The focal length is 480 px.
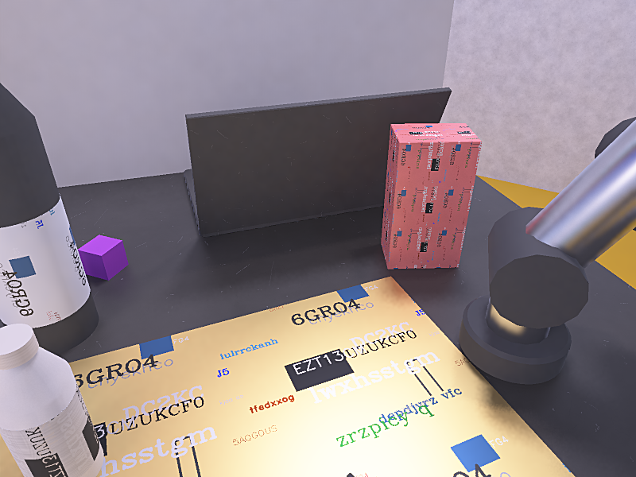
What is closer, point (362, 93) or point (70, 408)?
point (70, 408)

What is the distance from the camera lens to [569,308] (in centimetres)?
41.7

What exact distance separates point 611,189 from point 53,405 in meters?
0.440

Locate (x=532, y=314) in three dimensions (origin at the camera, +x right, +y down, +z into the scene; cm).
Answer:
(19.2, 6.8, 43.1)

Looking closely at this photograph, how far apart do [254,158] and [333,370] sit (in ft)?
0.920

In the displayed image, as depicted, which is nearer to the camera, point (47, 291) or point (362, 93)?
point (47, 291)

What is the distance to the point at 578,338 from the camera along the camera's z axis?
1.718 feet

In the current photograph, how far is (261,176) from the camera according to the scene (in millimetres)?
637

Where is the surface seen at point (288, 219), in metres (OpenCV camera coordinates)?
(-0.045, -0.029, 0.726)

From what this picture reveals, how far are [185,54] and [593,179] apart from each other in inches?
25.48

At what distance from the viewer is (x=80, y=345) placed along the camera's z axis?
0.515 metres

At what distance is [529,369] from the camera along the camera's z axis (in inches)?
17.86

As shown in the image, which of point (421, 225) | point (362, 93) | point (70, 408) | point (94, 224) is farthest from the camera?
point (362, 93)

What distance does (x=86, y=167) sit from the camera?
83.4cm

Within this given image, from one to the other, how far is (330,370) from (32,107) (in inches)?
25.18

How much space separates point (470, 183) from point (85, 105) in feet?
2.023

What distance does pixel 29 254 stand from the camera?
0.443m

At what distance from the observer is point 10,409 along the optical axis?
32.0 centimetres

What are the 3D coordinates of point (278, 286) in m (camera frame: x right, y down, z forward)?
(-0.049, 0.060, 0.601)

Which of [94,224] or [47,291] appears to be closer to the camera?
[47,291]

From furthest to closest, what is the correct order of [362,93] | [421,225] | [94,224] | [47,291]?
[362,93] → [94,224] → [421,225] → [47,291]

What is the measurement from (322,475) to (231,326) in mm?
202

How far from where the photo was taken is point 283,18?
0.806m
